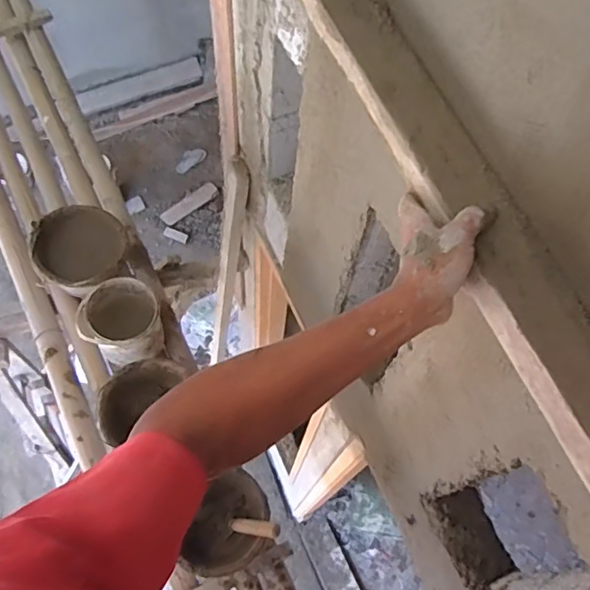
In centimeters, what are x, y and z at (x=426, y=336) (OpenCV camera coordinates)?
(18.3, 5.9, 76.7)

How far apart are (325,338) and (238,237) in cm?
120.7

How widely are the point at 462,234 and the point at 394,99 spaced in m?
0.17

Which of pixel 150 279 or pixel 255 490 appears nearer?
pixel 255 490

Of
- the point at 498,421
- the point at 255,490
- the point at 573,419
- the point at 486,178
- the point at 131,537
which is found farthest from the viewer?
the point at 255,490

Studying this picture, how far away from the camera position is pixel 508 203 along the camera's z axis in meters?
0.50

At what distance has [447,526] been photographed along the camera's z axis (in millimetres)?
975

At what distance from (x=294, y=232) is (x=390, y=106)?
69.6cm

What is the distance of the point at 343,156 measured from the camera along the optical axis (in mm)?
826

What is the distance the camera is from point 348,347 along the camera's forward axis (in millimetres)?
435

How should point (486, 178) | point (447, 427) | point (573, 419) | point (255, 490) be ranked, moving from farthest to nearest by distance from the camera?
point (255, 490)
point (447, 427)
point (486, 178)
point (573, 419)

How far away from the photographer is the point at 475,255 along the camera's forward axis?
1.541 feet

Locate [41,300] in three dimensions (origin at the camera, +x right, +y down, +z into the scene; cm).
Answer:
(-76.4, 1.7, 160.3)

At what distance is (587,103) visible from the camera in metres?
0.40

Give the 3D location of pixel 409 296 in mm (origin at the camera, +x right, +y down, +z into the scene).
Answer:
(92, 2, 447)

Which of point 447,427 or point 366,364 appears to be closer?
point 366,364

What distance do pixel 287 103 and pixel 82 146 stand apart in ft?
3.70

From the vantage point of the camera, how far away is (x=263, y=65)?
108.0cm

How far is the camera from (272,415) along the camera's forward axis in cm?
41.8

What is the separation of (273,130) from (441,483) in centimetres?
78.5

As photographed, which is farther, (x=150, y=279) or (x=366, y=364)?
(x=150, y=279)

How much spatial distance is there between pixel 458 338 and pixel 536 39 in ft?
1.16

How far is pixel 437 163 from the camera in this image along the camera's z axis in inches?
20.42
